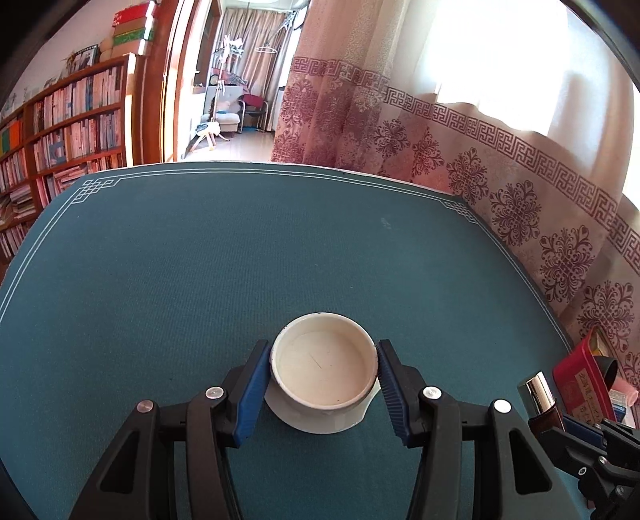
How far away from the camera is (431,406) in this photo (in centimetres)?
6.9

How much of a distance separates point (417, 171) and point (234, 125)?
3.688m

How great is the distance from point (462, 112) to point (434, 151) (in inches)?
5.28

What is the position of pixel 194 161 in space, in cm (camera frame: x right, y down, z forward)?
(-20.1, -18.6, 30.9)

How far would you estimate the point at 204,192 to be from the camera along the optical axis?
0.256 m

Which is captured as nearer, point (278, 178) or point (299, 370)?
point (299, 370)

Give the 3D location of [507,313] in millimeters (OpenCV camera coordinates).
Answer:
(225, 39, 238)

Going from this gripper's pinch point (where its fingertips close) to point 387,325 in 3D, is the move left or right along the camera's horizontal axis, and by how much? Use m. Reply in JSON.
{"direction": "right", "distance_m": 0.050}

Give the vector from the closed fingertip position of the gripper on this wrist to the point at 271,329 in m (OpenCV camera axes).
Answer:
(-0.035, -0.003, 0.032)

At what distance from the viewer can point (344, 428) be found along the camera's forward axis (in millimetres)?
107

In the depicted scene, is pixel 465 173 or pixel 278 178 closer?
pixel 278 178

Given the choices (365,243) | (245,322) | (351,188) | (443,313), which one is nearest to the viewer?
(245,322)

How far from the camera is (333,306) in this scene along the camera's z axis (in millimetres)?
188

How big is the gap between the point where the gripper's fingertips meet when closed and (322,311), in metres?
0.054

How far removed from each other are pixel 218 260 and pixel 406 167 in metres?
0.604

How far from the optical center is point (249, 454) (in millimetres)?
103

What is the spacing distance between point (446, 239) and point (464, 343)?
0.177 m

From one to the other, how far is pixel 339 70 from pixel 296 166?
0.325 m

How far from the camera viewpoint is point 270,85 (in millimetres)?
3290

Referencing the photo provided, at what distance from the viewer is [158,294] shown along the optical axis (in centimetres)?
15.4

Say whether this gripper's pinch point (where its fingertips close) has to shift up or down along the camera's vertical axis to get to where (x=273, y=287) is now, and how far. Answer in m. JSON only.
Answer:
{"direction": "up", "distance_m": 0.030}

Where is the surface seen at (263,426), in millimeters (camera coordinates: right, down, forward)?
(-34, 80, 117)

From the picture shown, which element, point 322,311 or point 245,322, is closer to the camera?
point 245,322

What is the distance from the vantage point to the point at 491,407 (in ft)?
0.205

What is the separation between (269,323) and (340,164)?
21.11 inches

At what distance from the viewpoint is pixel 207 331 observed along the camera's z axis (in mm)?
148

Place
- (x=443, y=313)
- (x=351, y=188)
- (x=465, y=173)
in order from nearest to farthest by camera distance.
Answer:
(x=443, y=313) < (x=351, y=188) < (x=465, y=173)
